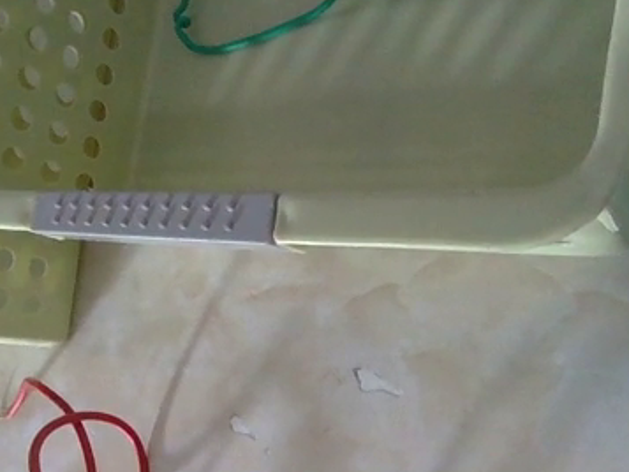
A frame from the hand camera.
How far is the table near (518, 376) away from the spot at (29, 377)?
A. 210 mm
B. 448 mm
A. 210 mm

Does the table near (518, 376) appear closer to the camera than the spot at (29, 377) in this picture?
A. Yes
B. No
A. Yes

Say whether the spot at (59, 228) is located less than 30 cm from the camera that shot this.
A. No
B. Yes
B. Yes

